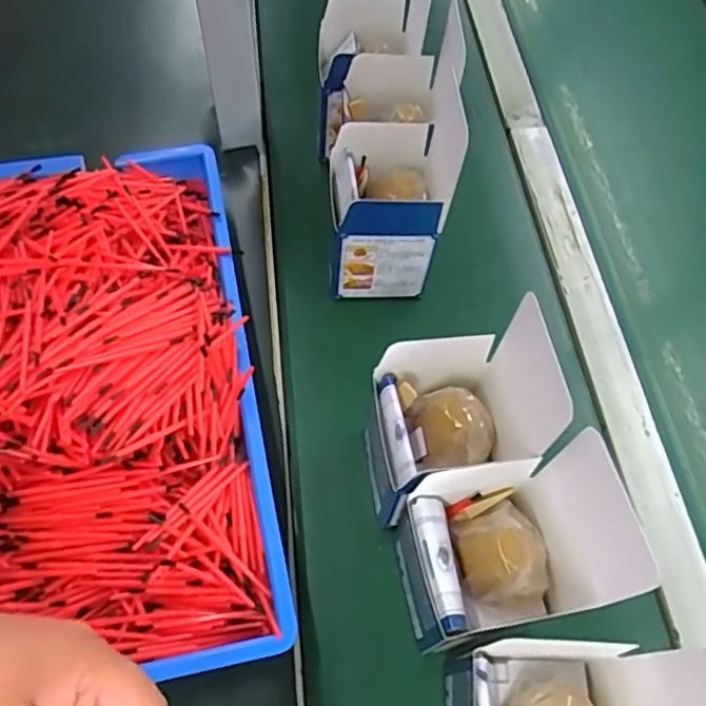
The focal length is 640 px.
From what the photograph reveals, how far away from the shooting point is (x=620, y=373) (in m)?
0.54

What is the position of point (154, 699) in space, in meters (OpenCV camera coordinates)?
(-0.088, 0.154, 0.286)

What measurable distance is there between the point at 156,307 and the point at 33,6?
81.2 centimetres

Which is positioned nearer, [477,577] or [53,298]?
[477,577]

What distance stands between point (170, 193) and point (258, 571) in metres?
0.33

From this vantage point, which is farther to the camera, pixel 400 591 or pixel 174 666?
pixel 400 591

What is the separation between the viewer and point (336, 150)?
1.727 feet

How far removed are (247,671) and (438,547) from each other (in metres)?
0.16

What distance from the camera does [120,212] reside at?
523 mm

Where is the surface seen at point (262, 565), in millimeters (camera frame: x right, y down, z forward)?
(-59, 138, 419)

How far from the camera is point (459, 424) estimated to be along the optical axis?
414 millimetres

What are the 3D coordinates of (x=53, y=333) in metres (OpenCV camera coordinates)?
(-0.200, -0.013, 0.431)

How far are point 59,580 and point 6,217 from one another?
27.3 centimetres

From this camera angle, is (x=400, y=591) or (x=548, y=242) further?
(x=548, y=242)

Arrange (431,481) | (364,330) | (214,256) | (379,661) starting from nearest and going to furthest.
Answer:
(431,481), (379,661), (214,256), (364,330)

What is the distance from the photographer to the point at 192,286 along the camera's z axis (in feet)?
1.55

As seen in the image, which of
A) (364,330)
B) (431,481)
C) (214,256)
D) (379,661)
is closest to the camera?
(431,481)

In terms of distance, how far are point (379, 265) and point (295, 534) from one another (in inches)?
8.75

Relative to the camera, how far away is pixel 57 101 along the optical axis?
115.3 centimetres

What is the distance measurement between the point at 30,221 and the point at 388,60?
0.32 meters

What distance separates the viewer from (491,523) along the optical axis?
0.40 m

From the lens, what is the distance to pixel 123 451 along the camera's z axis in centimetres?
40.7

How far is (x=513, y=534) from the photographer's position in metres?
0.38
